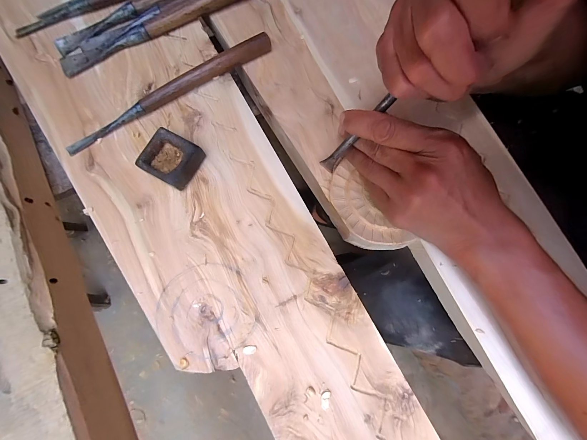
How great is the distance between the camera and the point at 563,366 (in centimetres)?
20.7

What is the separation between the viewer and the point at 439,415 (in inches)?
29.79

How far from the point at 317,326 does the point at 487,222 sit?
0.172 m

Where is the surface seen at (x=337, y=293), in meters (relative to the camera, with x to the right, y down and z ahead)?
(0.043, 0.072, 0.258)

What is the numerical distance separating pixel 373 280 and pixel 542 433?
201 millimetres

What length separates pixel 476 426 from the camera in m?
0.765

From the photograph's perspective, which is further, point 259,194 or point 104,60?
point 104,60

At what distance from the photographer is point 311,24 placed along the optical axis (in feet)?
1.041

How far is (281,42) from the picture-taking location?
312mm

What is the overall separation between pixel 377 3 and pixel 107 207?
0.388 meters

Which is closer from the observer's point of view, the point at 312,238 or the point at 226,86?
the point at 312,238

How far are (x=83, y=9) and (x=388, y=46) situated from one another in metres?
0.367

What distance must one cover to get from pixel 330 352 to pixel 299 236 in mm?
114

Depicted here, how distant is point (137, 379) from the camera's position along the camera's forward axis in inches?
30.19

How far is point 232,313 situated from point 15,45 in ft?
1.353

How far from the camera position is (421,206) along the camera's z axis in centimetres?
20.2

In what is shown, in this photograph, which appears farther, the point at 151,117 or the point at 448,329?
the point at 448,329

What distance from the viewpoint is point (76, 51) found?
31.1 cm

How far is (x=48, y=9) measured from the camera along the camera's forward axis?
1.063ft

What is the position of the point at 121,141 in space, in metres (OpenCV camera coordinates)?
(-0.189, -0.085, 0.291)

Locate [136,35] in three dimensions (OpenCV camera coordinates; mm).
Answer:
(-180, -210, 303)
